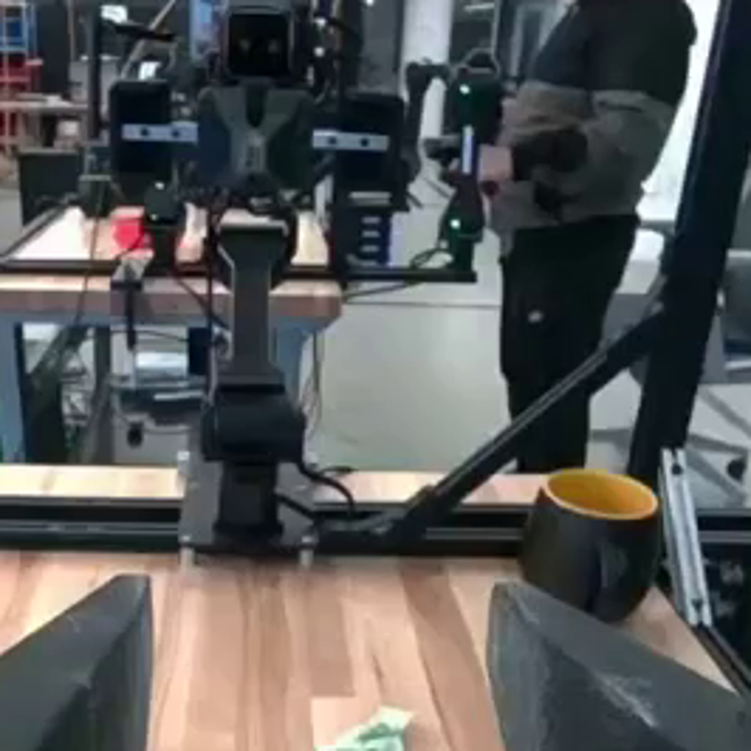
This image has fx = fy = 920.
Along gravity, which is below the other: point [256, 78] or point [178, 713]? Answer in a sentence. It's point [178, 713].
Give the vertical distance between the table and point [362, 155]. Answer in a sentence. Its height is 34.7 cm.
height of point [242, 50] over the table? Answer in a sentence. Its height is 40.9 cm.
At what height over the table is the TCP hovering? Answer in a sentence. I'd estimate 35.8 cm.
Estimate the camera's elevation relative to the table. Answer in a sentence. The camera is at 42.4 cm.
